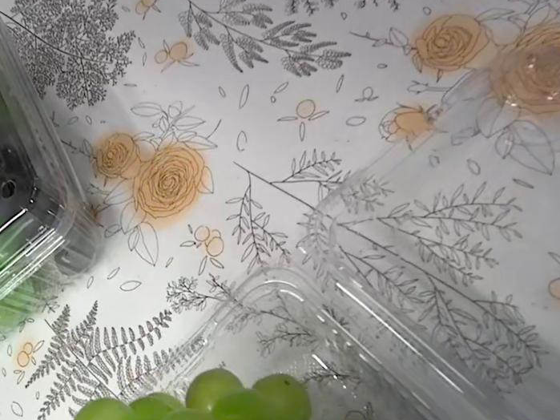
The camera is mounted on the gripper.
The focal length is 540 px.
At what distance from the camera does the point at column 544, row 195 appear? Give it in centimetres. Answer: ~25.0 cm
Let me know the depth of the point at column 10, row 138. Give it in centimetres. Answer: ~24.7 cm
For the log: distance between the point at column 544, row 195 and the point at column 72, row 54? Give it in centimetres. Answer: ~27.2 cm
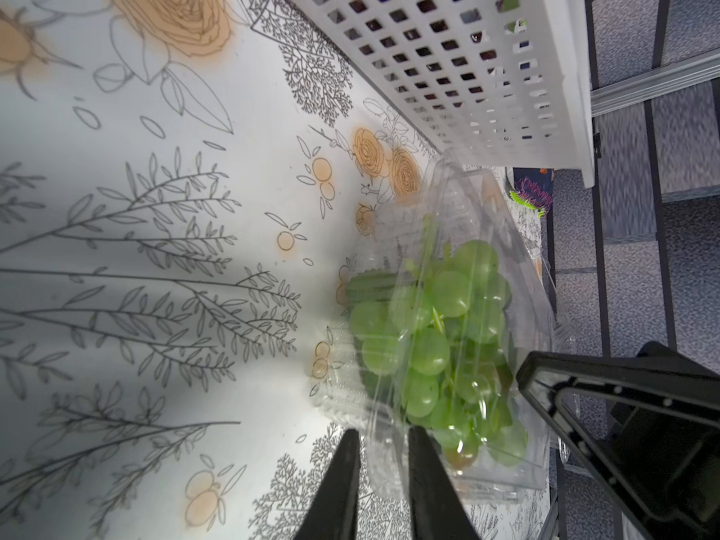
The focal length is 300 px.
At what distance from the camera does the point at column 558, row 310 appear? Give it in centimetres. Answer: ~60.1 cm
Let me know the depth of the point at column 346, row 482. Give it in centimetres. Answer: ~7.0 cm
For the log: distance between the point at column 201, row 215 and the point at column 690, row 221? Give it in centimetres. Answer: ~73.5 cm
